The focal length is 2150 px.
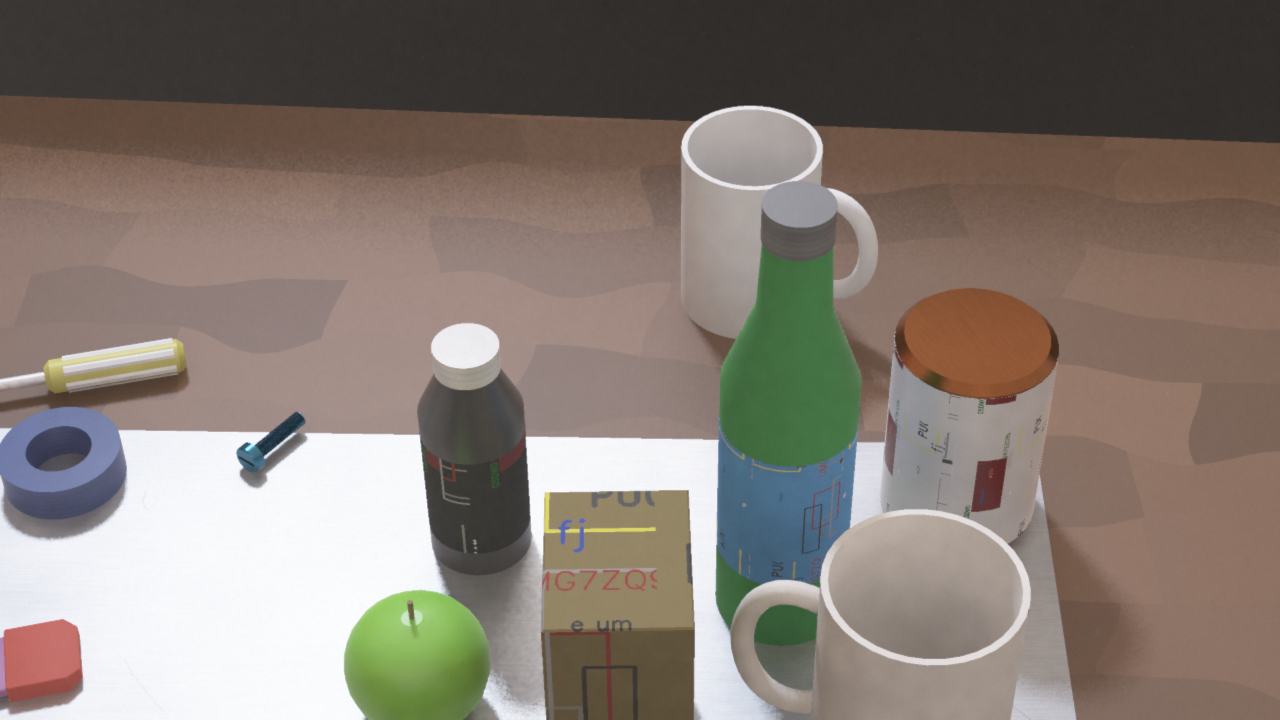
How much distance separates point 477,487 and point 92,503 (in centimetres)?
20.5

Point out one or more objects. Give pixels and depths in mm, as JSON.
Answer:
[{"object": "bottle", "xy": [786, 418], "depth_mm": 886}, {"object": "mug", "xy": [904, 610], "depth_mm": 922}]

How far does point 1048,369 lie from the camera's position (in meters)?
0.96

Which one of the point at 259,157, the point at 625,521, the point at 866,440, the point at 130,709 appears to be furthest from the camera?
the point at 259,157

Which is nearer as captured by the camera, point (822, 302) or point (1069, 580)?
point (822, 302)

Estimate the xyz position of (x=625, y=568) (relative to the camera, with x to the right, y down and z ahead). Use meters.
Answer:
(-0.006, 0.082, 0.847)

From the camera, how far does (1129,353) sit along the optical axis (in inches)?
44.36

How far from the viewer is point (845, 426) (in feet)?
2.95

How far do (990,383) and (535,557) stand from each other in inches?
9.16

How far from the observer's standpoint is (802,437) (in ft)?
2.92

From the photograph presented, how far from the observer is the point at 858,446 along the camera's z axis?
1.07 metres

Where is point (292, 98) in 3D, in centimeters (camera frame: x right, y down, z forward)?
(-24.6, -18.5, 151.9)

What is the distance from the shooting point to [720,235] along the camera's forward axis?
1095 millimetres

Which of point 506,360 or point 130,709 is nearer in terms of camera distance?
point 130,709

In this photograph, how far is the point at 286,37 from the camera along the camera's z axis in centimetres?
148.4

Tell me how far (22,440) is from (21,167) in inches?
10.15

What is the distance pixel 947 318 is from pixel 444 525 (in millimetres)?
251

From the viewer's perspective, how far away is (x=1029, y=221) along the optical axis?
1.21 meters
